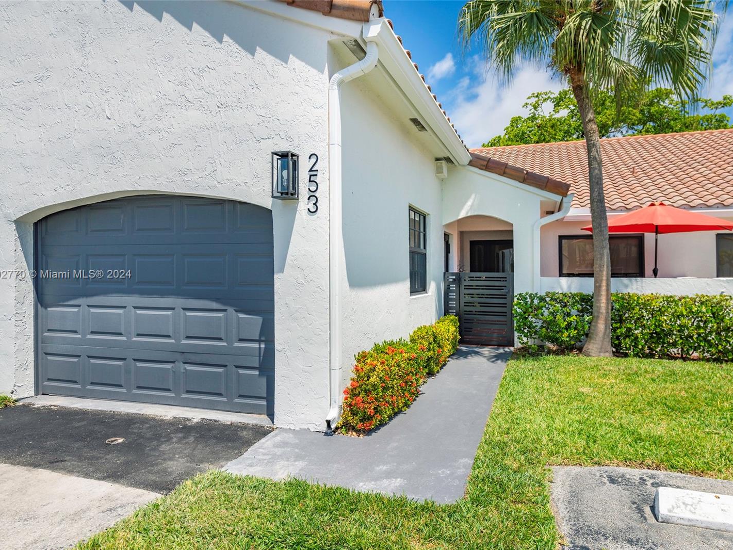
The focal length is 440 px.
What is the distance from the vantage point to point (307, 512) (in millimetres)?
3192

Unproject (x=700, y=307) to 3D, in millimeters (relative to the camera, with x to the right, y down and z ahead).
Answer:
(5956, 582, 7758)

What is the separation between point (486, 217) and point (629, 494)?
30.4ft

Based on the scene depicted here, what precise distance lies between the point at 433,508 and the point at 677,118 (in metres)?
31.1

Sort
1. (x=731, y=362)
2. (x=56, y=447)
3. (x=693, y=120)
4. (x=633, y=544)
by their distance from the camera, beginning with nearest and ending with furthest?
(x=633, y=544)
(x=56, y=447)
(x=731, y=362)
(x=693, y=120)

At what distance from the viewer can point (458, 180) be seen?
1016 centimetres

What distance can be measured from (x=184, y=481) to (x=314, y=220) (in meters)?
2.70

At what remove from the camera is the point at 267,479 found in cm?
374

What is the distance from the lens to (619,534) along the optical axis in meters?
2.92

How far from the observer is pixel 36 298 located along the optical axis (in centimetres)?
631

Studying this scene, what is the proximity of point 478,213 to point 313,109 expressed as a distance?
6.02 meters

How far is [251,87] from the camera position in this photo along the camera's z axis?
16.4 feet

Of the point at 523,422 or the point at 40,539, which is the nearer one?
the point at 40,539

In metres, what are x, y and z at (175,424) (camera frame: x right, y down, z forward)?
(-2.15, 1.69, 5.10)

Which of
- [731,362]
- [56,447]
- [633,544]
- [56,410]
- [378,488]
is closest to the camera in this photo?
[633,544]

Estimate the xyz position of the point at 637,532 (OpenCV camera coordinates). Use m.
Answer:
(1.82, 1.73, 2.93)

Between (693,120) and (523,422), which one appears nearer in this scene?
(523,422)

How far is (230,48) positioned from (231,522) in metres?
4.74

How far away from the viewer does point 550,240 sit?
11.2 m

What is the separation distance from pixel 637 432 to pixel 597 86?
219 inches

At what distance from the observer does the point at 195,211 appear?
557cm

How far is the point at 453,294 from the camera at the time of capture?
1032 cm

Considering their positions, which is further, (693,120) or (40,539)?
(693,120)
